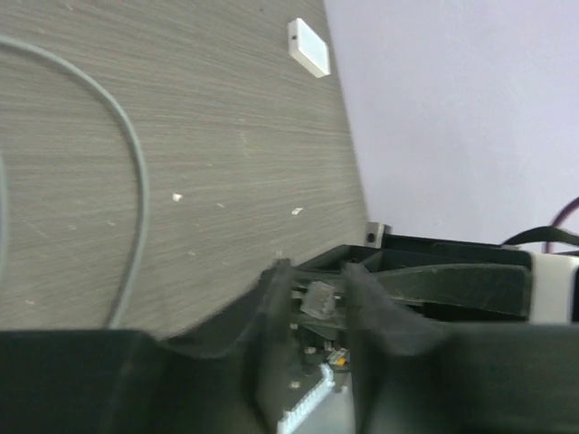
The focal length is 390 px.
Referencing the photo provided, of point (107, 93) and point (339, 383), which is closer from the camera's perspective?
point (107, 93)

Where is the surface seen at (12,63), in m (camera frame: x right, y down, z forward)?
(-0.217, -0.120, 0.324)

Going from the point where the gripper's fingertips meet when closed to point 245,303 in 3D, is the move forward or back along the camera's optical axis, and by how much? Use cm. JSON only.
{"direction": "back", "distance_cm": 5.0}

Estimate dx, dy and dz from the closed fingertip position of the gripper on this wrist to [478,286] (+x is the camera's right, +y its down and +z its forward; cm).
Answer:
(7.7, 1.3, 2.4)

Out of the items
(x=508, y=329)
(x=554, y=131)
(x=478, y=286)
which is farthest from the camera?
(x=554, y=131)

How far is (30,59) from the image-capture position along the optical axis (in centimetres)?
33.6

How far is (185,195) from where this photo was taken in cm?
44.3

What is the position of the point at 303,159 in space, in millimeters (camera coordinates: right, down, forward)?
(26, -98, 670)

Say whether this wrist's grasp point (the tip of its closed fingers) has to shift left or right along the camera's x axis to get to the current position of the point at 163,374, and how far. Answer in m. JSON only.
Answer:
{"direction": "left", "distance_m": 0.023}

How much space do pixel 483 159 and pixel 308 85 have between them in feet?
1.226

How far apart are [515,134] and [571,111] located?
0.320 feet

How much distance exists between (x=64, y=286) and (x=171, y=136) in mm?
192

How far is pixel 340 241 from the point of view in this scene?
2.388 feet

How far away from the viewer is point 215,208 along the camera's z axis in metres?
0.477

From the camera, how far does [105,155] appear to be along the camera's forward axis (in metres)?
0.374

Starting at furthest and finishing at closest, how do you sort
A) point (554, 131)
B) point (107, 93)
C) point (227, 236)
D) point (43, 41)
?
point (554, 131)
point (227, 236)
point (107, 93)
point (43, 41)

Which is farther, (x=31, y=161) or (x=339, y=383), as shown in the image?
(x=339, y=383)

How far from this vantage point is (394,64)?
0.821 metres

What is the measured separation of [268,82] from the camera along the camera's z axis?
2.036 feet

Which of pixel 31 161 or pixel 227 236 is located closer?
pixel 31 161

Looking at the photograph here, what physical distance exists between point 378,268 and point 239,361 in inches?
6.34

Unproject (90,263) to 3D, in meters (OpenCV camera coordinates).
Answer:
(-0.168, 0.040, 0.345)

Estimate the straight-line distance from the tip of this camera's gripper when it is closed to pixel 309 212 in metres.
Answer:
0.507

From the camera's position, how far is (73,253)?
13.20 inches

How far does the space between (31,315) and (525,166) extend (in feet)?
2.556

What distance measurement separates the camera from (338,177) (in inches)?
30.30

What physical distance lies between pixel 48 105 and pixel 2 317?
17.2cm
